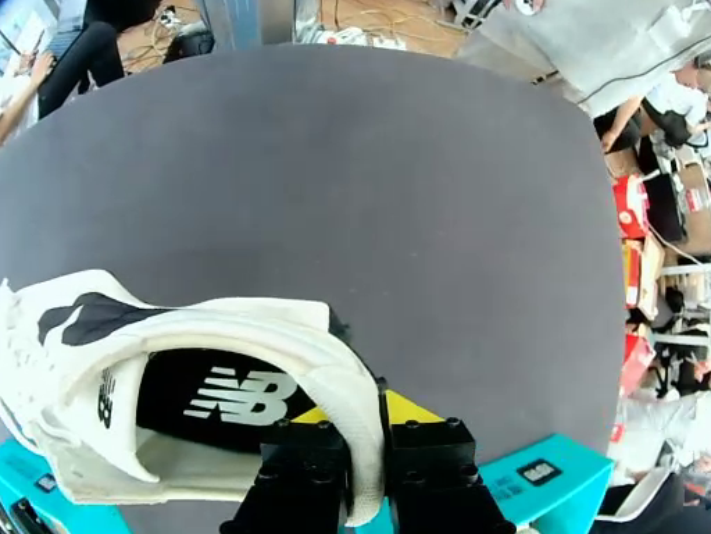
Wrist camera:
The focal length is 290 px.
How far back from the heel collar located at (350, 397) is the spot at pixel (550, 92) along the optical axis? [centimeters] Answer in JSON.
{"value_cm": 34.0}
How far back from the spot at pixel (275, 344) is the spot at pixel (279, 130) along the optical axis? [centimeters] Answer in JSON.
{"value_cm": 24.0}
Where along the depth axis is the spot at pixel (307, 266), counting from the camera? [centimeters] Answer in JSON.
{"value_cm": 32.3}
